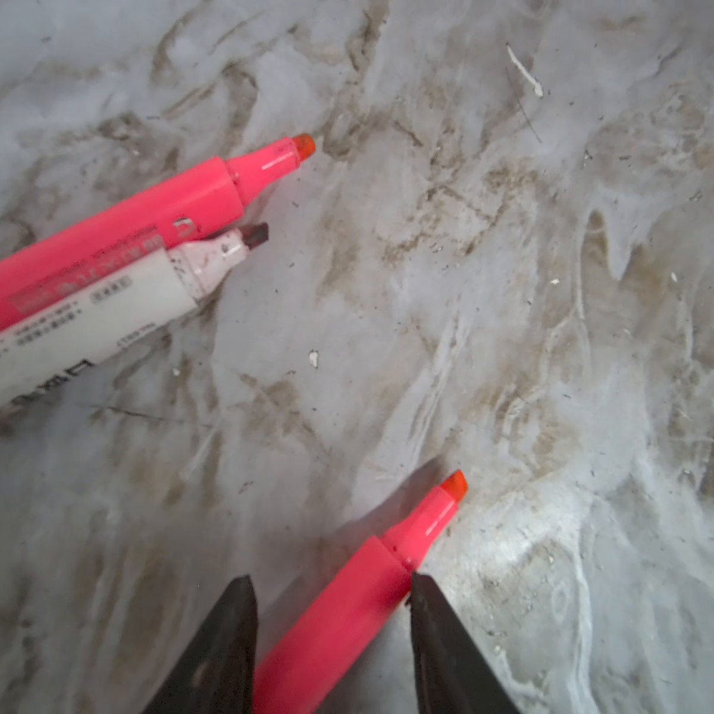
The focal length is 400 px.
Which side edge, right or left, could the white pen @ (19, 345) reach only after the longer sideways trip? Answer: right
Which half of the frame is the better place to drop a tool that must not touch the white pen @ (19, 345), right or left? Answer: right
